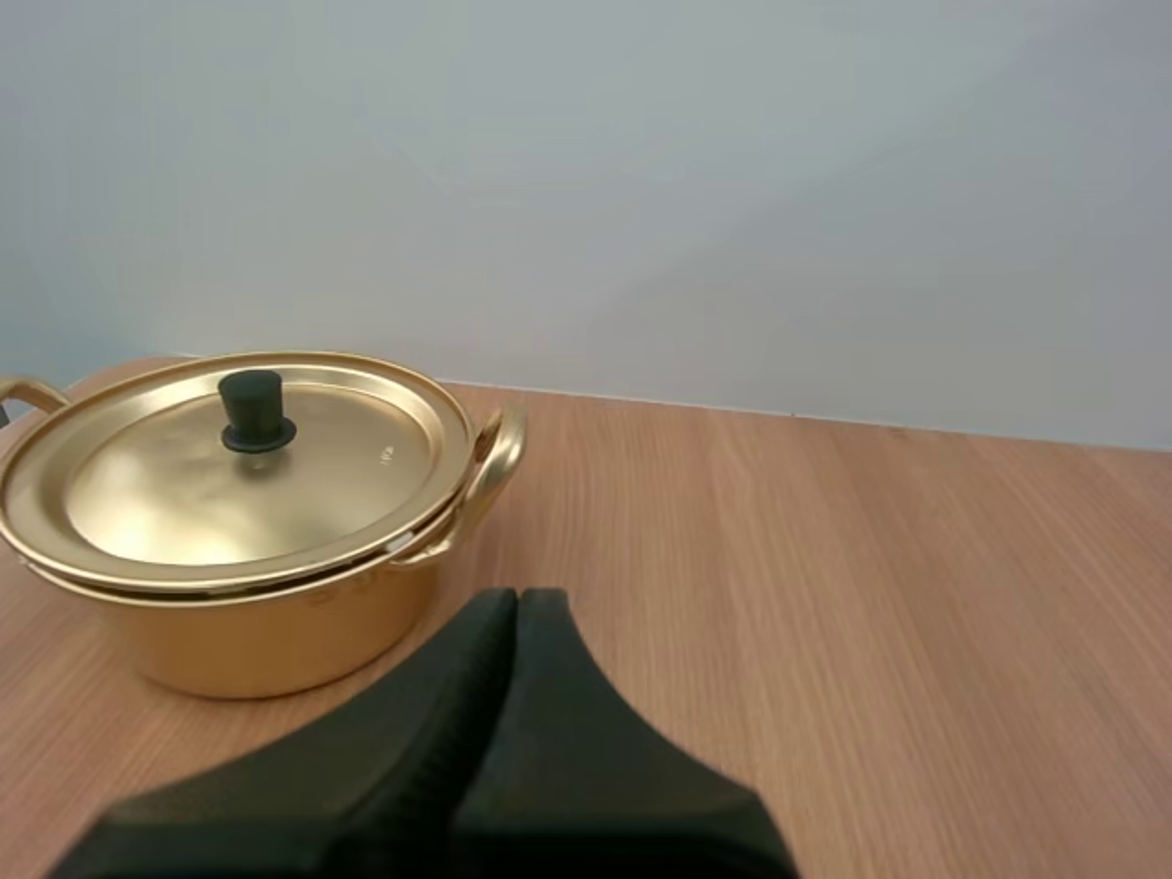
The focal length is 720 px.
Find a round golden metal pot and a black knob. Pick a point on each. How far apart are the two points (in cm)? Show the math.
Round golden metal pot: at (257, 632), depth ≈ 22.8 cm
Black knob: at (257, 411), depth ≈ 24.5 cm
Offset in the image plane ≈ 7.3 cm
Depth offset = 24.5 - 22.8 = 1.7 cm
Total distance = √(offset in the image plane² + depth offset²) = √(7.3² + 1.7²) = 7.5 cm
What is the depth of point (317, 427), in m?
0.27
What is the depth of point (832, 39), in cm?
38.2
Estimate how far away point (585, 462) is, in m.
0.42
